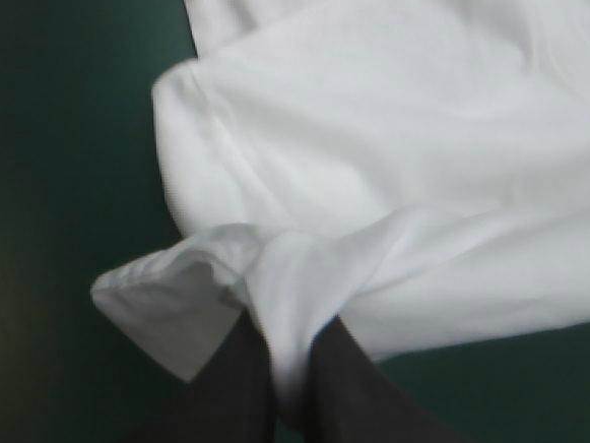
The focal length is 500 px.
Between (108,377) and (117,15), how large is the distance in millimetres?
152

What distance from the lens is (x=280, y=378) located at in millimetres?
91

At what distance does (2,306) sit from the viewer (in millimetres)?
206

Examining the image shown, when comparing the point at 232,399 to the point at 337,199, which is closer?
the point at 232,399

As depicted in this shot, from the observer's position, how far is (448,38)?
232 millimetres

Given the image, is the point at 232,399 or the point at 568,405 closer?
the point at 232,399

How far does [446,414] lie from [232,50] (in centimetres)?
19.8

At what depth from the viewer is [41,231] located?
207 mm

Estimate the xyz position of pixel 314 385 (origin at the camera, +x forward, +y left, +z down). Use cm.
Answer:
(8.1, -0.3, 2.6)

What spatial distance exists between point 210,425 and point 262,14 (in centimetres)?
19.2

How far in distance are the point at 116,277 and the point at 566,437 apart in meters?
0.23

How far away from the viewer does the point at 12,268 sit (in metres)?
0.21

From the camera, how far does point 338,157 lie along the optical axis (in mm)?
220

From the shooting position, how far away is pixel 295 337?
0.09m

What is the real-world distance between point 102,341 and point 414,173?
0.503ft

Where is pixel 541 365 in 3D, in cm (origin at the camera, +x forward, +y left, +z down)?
(26.0, -12.3, 7.2)

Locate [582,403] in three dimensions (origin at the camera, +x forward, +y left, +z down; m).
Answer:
(0.267, -0.147, 0.093)

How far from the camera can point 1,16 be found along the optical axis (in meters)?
0.20

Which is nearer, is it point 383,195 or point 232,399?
point 232,399

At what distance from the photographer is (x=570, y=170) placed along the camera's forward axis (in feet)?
0.76

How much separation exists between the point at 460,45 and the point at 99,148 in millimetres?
169
